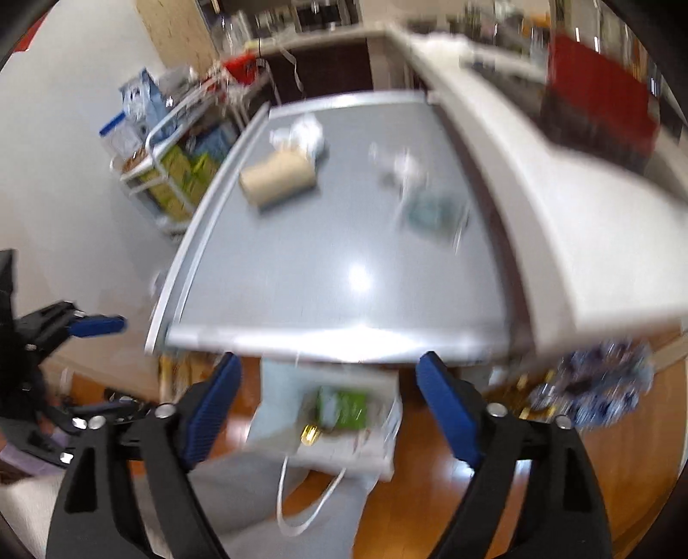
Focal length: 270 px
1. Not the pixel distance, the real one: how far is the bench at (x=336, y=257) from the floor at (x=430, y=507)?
89.7 cm
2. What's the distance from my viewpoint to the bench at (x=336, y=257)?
27.5 cm
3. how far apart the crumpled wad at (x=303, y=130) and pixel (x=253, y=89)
88.9 cm
